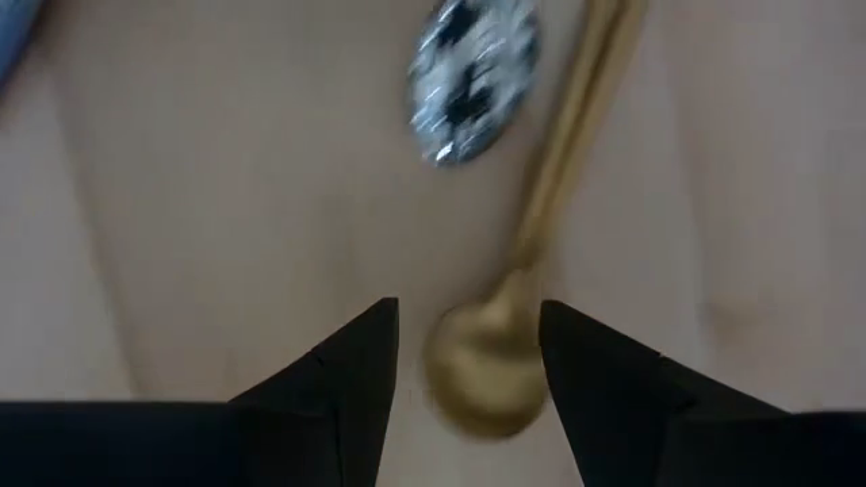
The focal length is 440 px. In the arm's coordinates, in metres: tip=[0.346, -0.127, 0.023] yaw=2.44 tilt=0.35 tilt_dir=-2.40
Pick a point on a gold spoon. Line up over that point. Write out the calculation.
Gold spoon: at (482, 353)
Going straight down, the gripper lands at: (467, 311)
Gap right in the image ≈ 0.003 m
Gap up in the image ≈ -0.012 m
Image right, in the arm's axes = (cos(yaw), sin(yaw)) = (cos(2.44), sin(2.44)) = (-0.764, 0.645)
Image up, in the arm's axes = (-sin(yaw), cos(yaw)) = (-0.645, -0.764)
Move = gap right × image right + gap up × image up = 0.003 × (-0.764, 0.645) + (-0.012) × (-0.645, -0.764) = (0.005, 0.011) m
Goal = tip + move = (0.346, -0.127) + (0.005, 0.011) = (0.351, -0.116) m
Length of the move = √(0.005² + 0.011²) = 0.012 m
Already lined up (within 0.02 m)? 0.012 < 0.02, so yes
